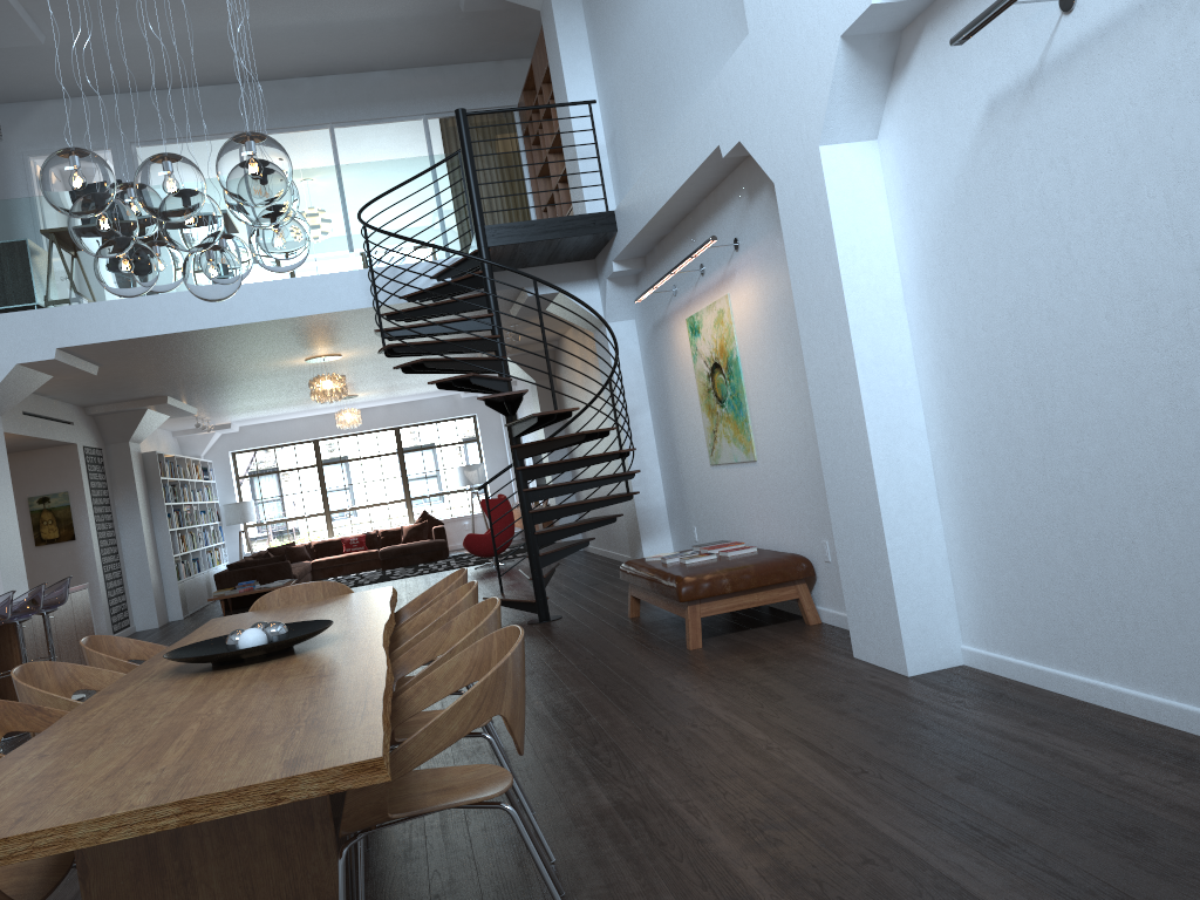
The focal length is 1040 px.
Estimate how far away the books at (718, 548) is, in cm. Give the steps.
Edges: (700, 552), (748, 546)
Real size ≈ 35.3 cm
Size in pixels = sqrt((748 - 700)^2 + (552 - 546)^2) = 48 px
Depth = focal length * real size / size in pixels = 1040 * 35.3 / 48 = 764.8 cm
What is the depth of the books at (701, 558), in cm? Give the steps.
Edges: (680, 561), (717, 555)
Real size ≈ 26.0 cm
Size in pixels = sqrt((717 - 680)^2 + (561 - 555)^2) = 37 px
Depth = focal length * real size / size in pixels = 1040 * 26.0 / 37 = 730.8 cm
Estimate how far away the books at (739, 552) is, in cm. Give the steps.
Edges: (718, 554), (757, 548)
Real size ≈ 27.6 cm
Size in pixels = sqrt((757 - 718)^2 + (554 - 548)^2) = 39 px
Depth = focal length * real size / size in pixels = 1040 * 27.6 / 39 = 736.0 cm
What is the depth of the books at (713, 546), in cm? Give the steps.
Edges: (693, 548), (736, 542)
Real size ≈ 32.8 cm
Size in pixels = sqrt((736 - 693)^2 + (548 - 542)^2) = 43 px
Depth = focal length * real size / size in pixels = 1040 * 32.8 / 43 = 793.3 cm
